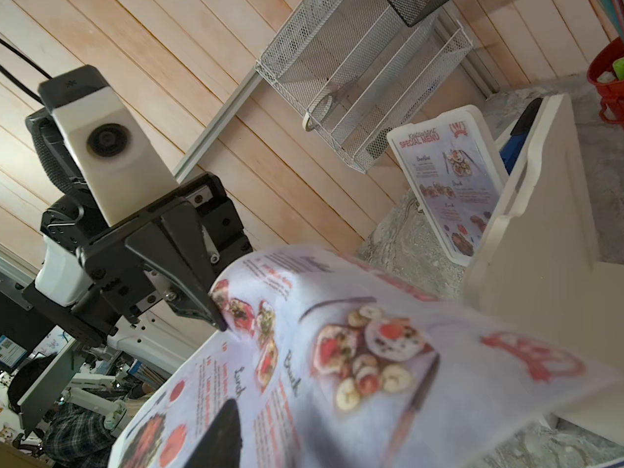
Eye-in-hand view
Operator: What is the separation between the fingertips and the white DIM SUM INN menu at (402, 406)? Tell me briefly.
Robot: 1.4 inches from the fingertips.
